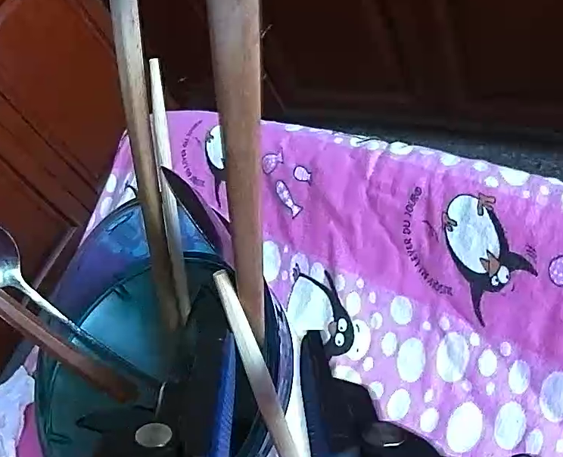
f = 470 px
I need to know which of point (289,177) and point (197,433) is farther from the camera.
point (289,177)
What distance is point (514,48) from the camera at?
699 mm
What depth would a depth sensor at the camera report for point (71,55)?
1043 mm
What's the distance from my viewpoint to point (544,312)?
199 mm
